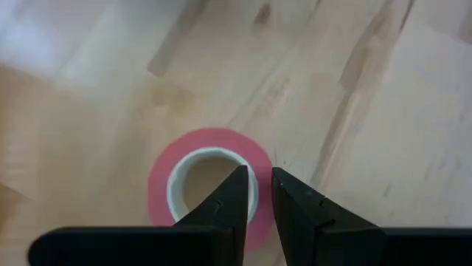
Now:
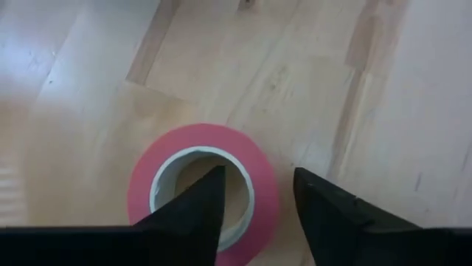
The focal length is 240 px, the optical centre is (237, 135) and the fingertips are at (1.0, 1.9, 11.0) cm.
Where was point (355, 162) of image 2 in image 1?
[338, 167]
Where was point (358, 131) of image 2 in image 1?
[343, 141]
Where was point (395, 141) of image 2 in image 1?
[373, 153]
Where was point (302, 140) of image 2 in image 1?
[294, 144]
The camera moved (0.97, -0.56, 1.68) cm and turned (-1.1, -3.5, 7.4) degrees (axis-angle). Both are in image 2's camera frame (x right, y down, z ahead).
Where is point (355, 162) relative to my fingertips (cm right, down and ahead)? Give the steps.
Same point in image 1: (338, 167)
Lens distortion: small
Corrected for the turn = (338, 167) rotated by (1.1, 3.5, -7.4) degrees = (359, 149)
Parallax in y = 149 - 162 = -13 px
Pixels from centre = 149 - 135 = 14 px
Depth = (focal length * move down - pixels from centre * move ahead) / parallax = (240 * (-0.56) - 14 * 1.68) / (-13) = (-134.4 - 23.52) / (-13) = -157.92 / (-13) = 12.1 cm
Right of the camera = (x - centre x) * depth / focal length = (355 - 237) * 12.1 / 240 = 5.9 cm
Down from the camera = (y - centre y) * depth / focal length = (162 - 135) * 12.1 / 240 = 1.4 cm
Offset = (right, down, depth) - fingertips = (5.9, 1.4, 12.1) - (1.0, 1.9, 11.0) = (4.9, -0.5, 1.1) cm
Between the fingers? no
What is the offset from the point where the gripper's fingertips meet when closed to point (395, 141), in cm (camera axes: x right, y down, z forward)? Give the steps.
Same point in image 1: (373, 153)
Lens distortion: small
Corrected for the turn = (373, 153) rotated by (1.1, 3.5, -7.4) degrees = (394, 130)
Parallax in y = 130 - 141 = -11 px
Pixels from centre = 130 - 135 = -5 px
Depth = (focal length * move down - pixels from centre * move ahead) / parallax = (240 * (-0.56) - (-5) * 1.68) / (-11) = (-134.4 - (-8.4)) / (-11) = -126 / (-11) = 11.5 cm
Right of the camera = (x - centre x) * depth / focal length = (395 - 237) * 11.5 / 240 = 7.6 cm
Down from the camera = (y - centre y) * depth / focal length = (141 - 135) * 11.5 / 240 = 0.3 cm
Offset = (right, down, depth) - fingertips = (7.6, 0.3, 11.5) - (1.0, 1.9, 11.0) = (6.6, -1.6, 0.5) cm
Between the fingers? no
